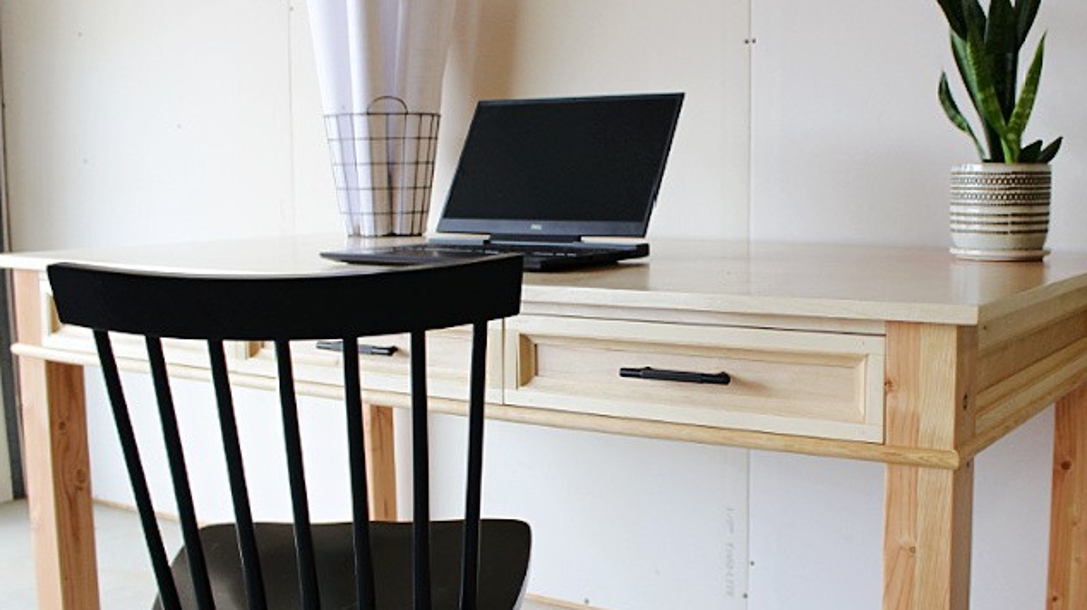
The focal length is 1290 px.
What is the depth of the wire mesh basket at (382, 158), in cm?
225.2
